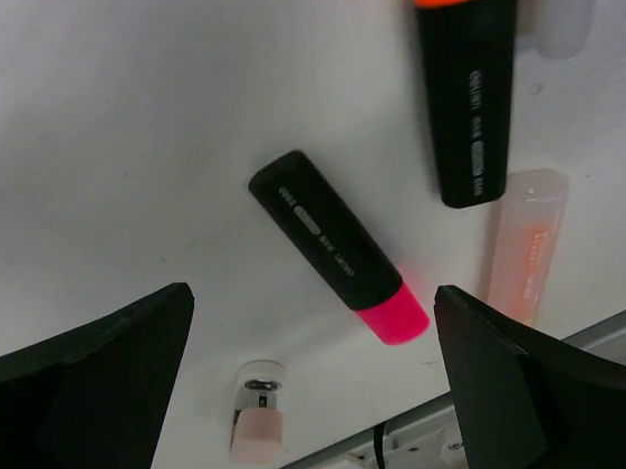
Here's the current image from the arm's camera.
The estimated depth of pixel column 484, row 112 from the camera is 130 mm.
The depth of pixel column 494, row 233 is 179 mm.
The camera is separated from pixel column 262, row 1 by 123 mm.
